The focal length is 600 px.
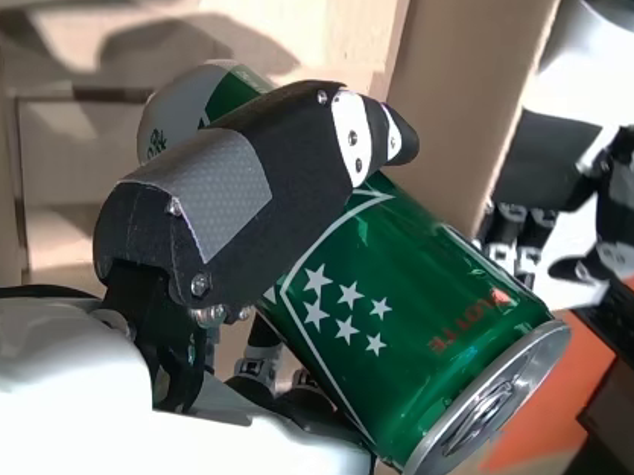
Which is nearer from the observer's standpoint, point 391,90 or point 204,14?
point 204,14

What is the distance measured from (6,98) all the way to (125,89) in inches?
1.82

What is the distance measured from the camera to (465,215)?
25.8 cm

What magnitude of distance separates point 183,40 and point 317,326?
0.523ft

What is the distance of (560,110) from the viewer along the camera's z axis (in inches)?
10.15

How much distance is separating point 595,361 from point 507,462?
60.7 centimetres

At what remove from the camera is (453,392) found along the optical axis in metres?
0.121

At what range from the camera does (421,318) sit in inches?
4.97

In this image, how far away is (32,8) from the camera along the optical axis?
0.216 m

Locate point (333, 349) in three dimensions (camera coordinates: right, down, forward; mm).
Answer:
(4, 25, 134)

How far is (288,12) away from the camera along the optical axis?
0.256 meters

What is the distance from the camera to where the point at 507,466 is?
2.644 metres

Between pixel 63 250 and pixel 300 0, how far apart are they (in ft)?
0.519

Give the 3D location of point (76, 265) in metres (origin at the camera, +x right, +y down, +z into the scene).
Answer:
(-0.117, 0.014, 0.287)

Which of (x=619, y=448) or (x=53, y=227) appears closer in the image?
(x=53, y=227)

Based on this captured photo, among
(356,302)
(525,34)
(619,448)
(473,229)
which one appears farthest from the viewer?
(619,448)

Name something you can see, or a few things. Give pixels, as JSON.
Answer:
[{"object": "green can", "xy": [402, 320]}]

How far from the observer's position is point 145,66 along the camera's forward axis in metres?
0.246
